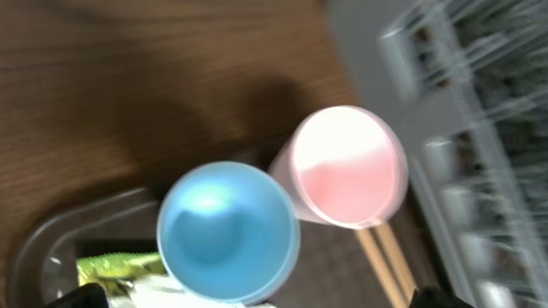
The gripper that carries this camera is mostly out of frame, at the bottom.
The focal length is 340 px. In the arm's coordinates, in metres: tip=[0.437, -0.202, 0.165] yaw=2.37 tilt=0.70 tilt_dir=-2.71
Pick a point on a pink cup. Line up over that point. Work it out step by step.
Pink cup: pixel (338, 165)
Going straight down, the gripper lands at: (209, 277)
Error right in the image ≈ 0.099 m
Error up in the image ≈ 0.079 m
Image right, in the arm's axes = (cos(yaw), sin(yaw)) = (cos(2.37), sin(2.37)) = (-0.717, 0.697)
Image up, in the arm's axes = (-sin(yaw), cos(yaw)) = (-0.697, -0.717)
Move = error right * image right + error up * image up = 0.099 * (-0.717, 0.697) + 0.079 * (-0.697, -0.717) = (-0.126, 0.012) m
Target = tip + move = (0.437, -0.202) + (-0.126, 0.012) = (0.311, -0.190) m
Length of the move = sqrt((-0.126)^2 + 0.012^2) = 0.127 m
Lined up already (within 0.02 m)? 0.127 >= 0.02, so no
